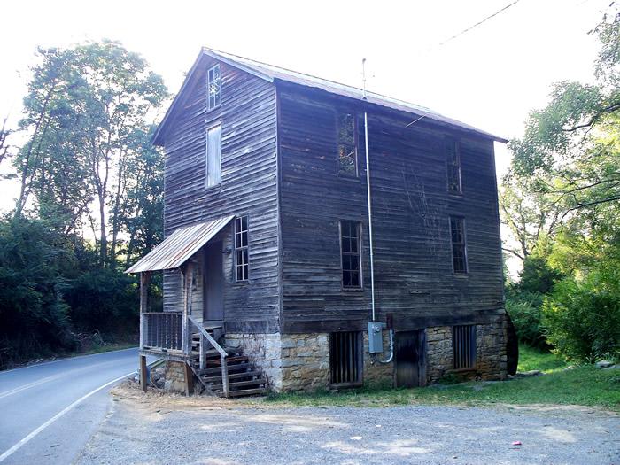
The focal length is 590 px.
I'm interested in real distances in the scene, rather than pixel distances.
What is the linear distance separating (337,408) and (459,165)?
34.3 ft

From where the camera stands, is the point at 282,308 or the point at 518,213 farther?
the point at 518,213

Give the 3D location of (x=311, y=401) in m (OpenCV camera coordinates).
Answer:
(0.03, 3.91, 13.66)

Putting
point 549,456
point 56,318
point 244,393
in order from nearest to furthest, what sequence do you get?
point 549,456, point 244,393, point 56,318

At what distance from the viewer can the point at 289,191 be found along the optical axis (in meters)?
15.3

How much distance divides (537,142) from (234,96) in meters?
8.81

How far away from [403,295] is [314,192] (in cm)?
423

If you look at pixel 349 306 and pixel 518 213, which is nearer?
pixel 349 306

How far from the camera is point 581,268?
28.8 meters

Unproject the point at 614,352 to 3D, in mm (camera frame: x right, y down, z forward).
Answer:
(9598, 3772, 18656)

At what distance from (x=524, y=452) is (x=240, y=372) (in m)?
8.95

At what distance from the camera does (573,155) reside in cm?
1711

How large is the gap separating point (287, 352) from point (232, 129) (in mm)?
6653

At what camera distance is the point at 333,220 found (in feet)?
53.0

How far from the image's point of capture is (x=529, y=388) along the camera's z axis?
15.8 metres

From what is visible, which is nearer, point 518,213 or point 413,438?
point 413,438

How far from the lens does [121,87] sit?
131 feet

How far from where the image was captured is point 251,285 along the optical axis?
51.6 ft

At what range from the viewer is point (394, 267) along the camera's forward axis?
56.7 ft

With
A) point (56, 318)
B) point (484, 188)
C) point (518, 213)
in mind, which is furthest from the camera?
point (518, 213)

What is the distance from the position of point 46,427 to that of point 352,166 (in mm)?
10210

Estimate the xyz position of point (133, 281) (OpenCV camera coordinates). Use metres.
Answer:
(-11.06, 3.05, 37.03)

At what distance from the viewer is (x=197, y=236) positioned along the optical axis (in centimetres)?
1680
